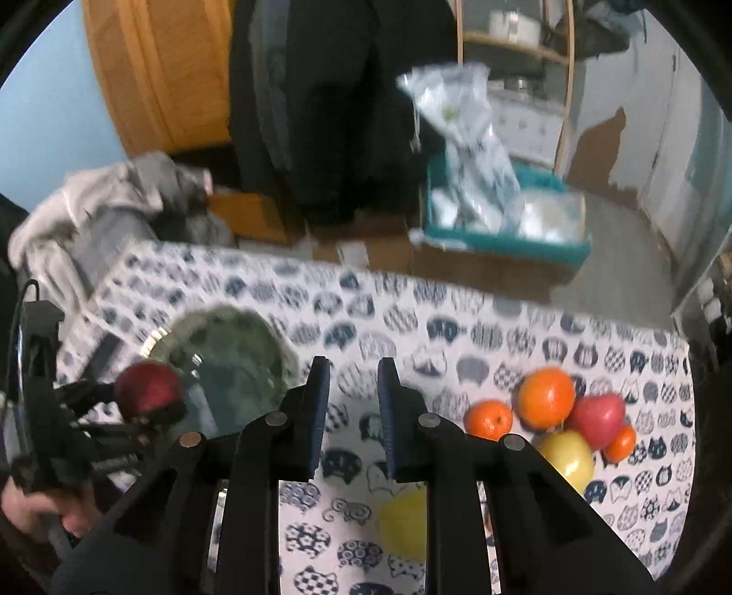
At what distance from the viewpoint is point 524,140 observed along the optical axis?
21.02 inches

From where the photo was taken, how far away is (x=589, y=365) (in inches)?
10.23

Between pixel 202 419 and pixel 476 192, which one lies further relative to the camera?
pixel 476 192

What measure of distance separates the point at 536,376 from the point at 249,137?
711mm

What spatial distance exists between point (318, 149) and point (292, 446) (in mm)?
564

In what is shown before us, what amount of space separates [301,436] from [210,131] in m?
0.89

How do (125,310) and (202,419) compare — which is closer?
(202,419)

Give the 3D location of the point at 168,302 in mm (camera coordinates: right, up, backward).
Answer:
(-317, -11, -408)

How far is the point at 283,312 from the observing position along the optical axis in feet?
1.20

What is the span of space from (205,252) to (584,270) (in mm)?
1194

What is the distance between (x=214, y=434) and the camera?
27.2cm

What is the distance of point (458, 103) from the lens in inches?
16.57

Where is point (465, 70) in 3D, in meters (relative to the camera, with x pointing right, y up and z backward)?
(0.219, 0.445, -0.391)

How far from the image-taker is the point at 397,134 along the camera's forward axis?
1.685 feet

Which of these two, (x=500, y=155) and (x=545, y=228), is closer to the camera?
(x=545, y=228)

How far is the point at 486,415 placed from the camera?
0.23 m

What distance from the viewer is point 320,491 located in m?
0.22

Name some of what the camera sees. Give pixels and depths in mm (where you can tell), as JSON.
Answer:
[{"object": "cat tablecloth", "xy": [412, 321], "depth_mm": 329}, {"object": "pink apple", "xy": [595, 419]}, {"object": "yellow apple", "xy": [567, 456], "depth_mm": 172}]
